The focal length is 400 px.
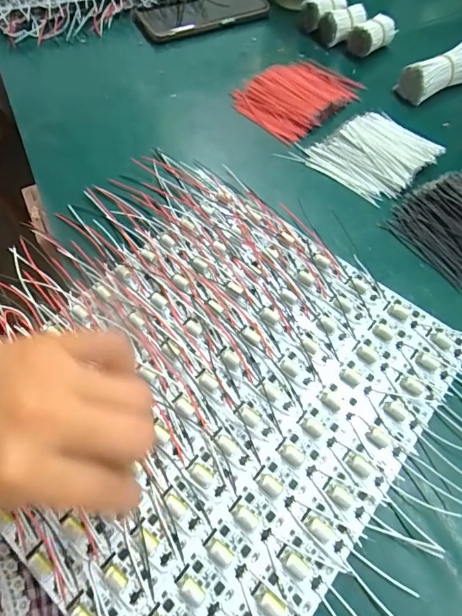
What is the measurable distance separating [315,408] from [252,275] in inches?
4.41

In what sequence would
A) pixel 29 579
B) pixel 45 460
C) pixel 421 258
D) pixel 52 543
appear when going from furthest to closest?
pixel 421 258 > pixel 29 579 > pixel 52 543 > pixel 45 460

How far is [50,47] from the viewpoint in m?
0.49

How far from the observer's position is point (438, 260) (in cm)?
33.0

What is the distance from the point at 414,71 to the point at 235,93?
0.19m

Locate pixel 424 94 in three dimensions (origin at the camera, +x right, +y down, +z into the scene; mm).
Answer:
(203, -224, 418)

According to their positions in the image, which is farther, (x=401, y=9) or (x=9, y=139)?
(x=9, y=139)

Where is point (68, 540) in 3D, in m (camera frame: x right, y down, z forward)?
(-0.091, 0.130, 0.224)

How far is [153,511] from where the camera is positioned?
0.764 ft

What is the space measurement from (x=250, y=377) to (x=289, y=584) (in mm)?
119

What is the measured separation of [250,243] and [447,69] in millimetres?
297

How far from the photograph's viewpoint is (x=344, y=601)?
0.21 metres

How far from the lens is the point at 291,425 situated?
25.9 centimetres

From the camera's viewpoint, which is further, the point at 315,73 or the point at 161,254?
the point at 315,73

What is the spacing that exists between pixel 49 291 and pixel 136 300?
6.8cm

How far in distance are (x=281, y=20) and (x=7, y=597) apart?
2.114 feet

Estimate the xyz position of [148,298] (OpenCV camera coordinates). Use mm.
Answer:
(-62, -7, 300)

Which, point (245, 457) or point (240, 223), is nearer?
point (245, 457)

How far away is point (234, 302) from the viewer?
0.984 feet

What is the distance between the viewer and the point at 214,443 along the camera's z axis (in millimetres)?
252

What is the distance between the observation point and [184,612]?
8.27 inches

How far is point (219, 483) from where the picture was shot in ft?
0.79

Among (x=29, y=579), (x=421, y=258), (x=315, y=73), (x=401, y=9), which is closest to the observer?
(x=29, y=579)
